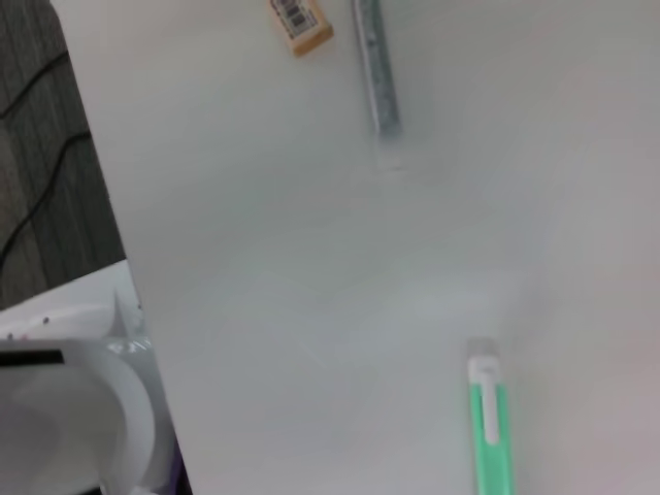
Question: Tell me how far into the scene the eraser located at [301, 23] sits, measured from the camera.
(a) 196 mm
(b) 314 mm
Answer: b

Question: I'd like the distance from the camera to the spot at pixel [34, 106].
(a) 1315 mm
(b) 655 mm
(c) 326 mm
Answer: a

Question: Where along the depth axis is the spot at pixel [426, 345], counting from the camera?
(a) 126 mm
(b) 191 mm
(c) 291 mm
Answer: c

Question: distance from camera to the spot at pixel [219, 215]?
(a) 316 mm
(b) 574 mm
(c) 174 mm
(d) 1041 mm
Answer: a

Question: Is the spot at pixel [468, 368] nearer the camera than the spot at pixel [9, 128], or is it the reverse?
(a) the spot at pixel [468, 368]
(b) the spot at pixel [9, 128]
Answer: a

